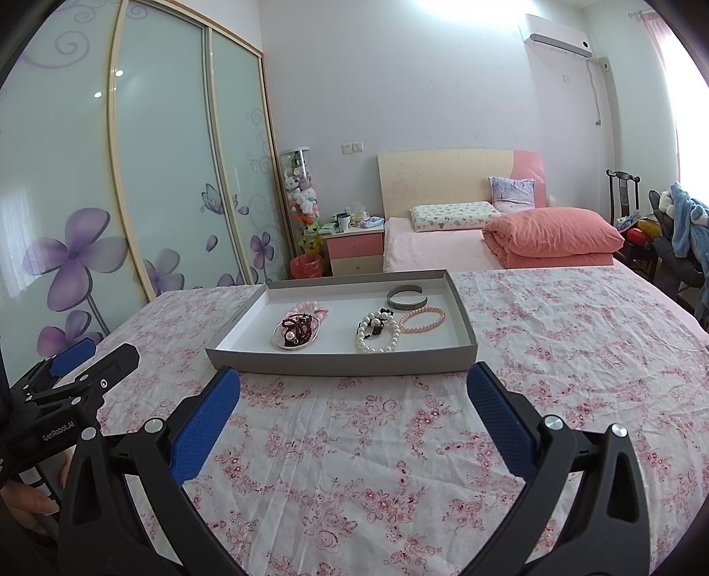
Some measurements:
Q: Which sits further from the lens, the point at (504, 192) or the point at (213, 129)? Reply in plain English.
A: Comparing the point at (504, 192) and the point at (213, 129), the more distant object is the point at (504, 192).
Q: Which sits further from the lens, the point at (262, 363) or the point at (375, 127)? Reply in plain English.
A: Comparing the point at (262, 363) and the point at (375, 127), the more distant object is the point at (375, 127).
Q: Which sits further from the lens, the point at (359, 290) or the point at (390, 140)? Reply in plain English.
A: Comparing the point at (359, 290) and the point at (390, 140), the more distant object is the point at (390, 140).
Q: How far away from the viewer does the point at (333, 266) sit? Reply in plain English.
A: From the lens, the point at (333, 266) is about 2.2 meters away.
